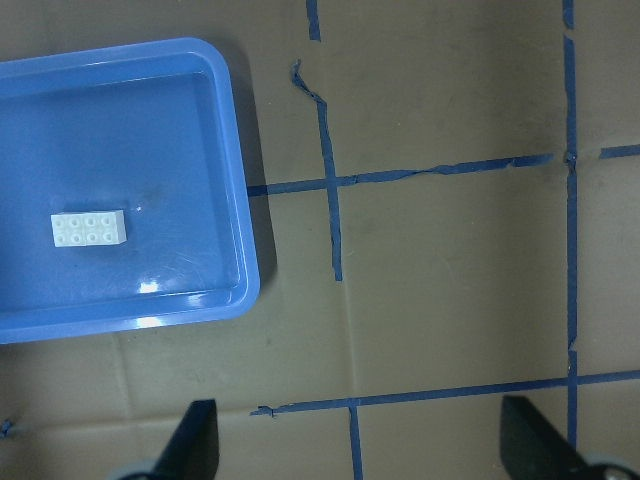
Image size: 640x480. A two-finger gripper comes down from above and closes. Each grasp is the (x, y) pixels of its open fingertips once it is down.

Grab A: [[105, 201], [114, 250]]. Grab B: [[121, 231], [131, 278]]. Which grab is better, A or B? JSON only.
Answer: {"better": "A", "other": "finger_hits_object"}

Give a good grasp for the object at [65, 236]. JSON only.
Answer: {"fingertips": [[88, 200], [96, 252]]}

